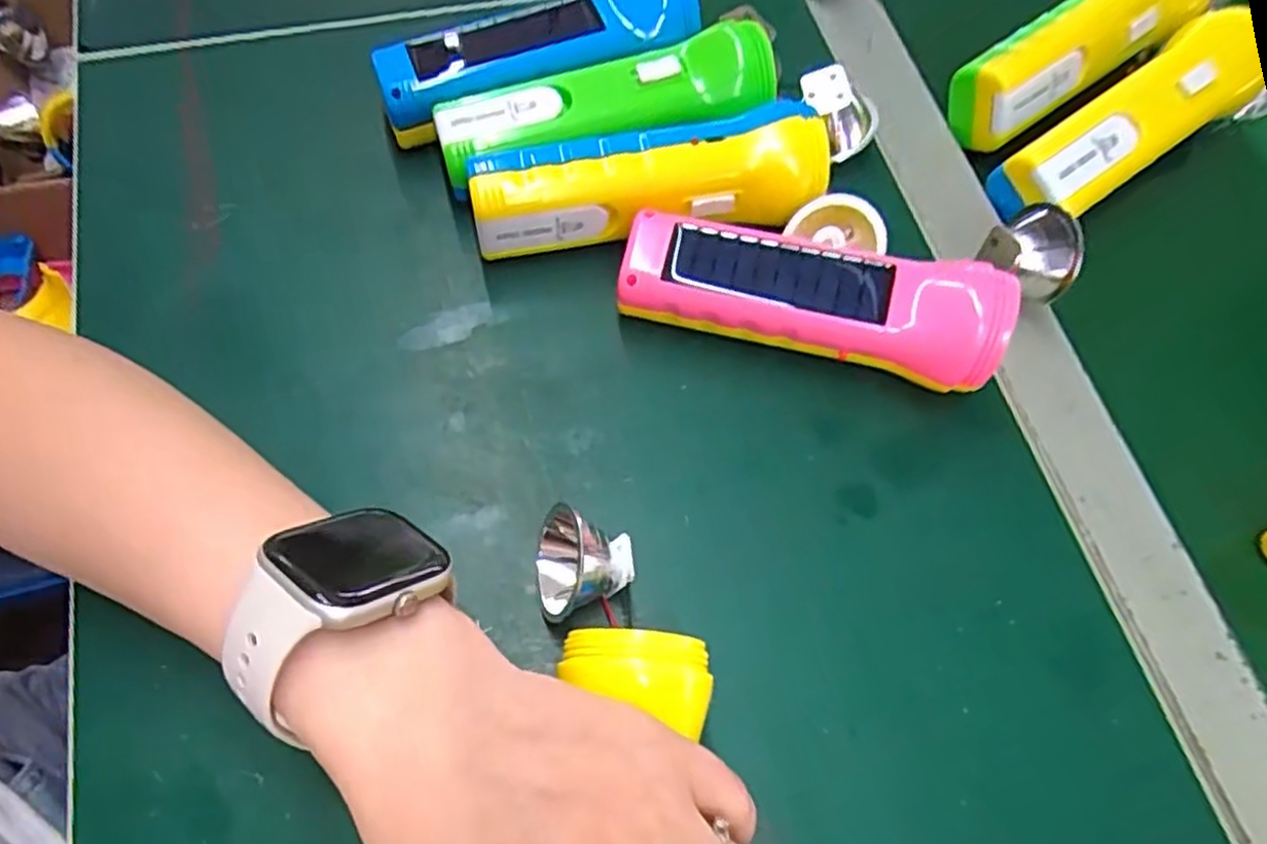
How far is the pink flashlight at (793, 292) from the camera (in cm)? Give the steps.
Edges: (620, 269), (1014, 335)
Actual size ≈ 16.9 cm
Size in the image = √((1014 - 620)² + (335 - 269)²) = 399 px
Focal length ≈ 760 px
Depth = focal length · actual size / size in the image = 760 · 16.9 / 399 = 32.2 cm
